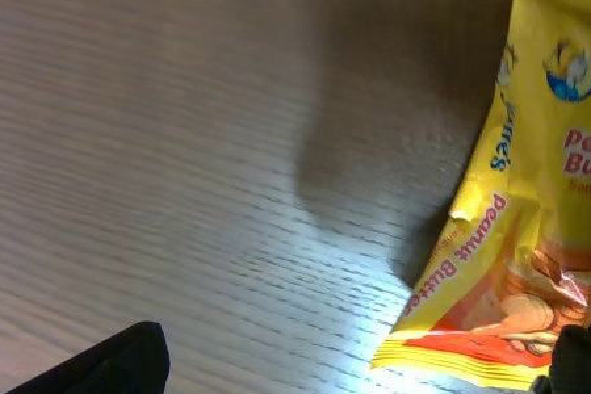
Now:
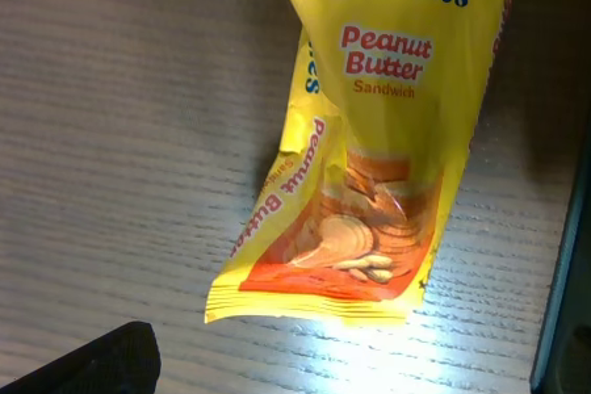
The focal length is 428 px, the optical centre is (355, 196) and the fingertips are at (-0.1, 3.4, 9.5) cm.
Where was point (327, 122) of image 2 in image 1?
[509, 200]
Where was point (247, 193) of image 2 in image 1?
[400, 247]
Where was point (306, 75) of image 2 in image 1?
[493, 153]
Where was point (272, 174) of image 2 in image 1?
[444, 238]
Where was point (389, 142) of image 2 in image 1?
[588, 236]
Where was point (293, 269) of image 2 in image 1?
[462, 334]
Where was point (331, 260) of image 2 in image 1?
[502, 332]
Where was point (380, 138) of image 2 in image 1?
[581, 232]
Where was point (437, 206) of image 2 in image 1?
out of view
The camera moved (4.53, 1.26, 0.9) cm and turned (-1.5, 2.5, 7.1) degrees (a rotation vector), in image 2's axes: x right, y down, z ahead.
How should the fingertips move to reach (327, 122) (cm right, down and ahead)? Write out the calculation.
Match in image 1: (509, 200)
Lens distortion: small
Without the rotation = (509, 200) rotated by (1.5, -2.5, -7.1) degrees = (487, 171)
Shift in x = 487 - 327 = 160 px
Pixels from centre = 487 - 355 = 132 px
Depth = (focal length · move right - pixels from centre · move ahead) / shift = (428 · 4.53 - 132 · 0.9) / 160 = (1938.84 - 118.8) / 160 = 1820.04 / 160 = 11.4 cm
Right of the camera = (x - centre x) · depth / focal length = (327 - 355) · 11.4 / 428 = -0.7 cm
Down from the camera = (y - centre y) · depth / focal length = (122 - 196) · 11.4 / 428 = -2.0 cm
Offset = (right, down, depth) - fingertips = (-0.7, -2.0, 11.4) - (-0.1, 3.4, 9.5) = (-0.6, -5.4, 1.9) cm
Is that point where the fingertips would close? no
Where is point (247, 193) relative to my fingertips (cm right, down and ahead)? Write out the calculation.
Match in image 1: (400, 247)
Lens distortion: small
Without the rotation = (400, 247) rotated by (1.5, -2.5, -7.1) degrees = (386, 231)
Shift in x = 386 - 247 = 139 px
Pixels from centre = 386 - 355 = 31 px
Depth = (focal length · move right - pixels from centre · move ahead) / shift = (428 · 4.53 - 31 · 0.9) / 139 = (1938.84 - 27.9) / 139 = 1910.94 / 139 = 13.7 cm
Right of the camera = (x - centre x) · depth / focal length = (247 - 355) · 13.7 / 428 = -3.5 cm
Down from the camera = (y - centre y) · depth / focal length = (193 - 196) · 13.7 / 428 = -0.1 cm
Offset = (right, down, depth) - fingertips = (-3.5, -0.1, 13.7) - (-0.1, 3.4, 9.5) = (-3.4, -3.5, 4.2) cm
Is that point where the fingertips would close? no
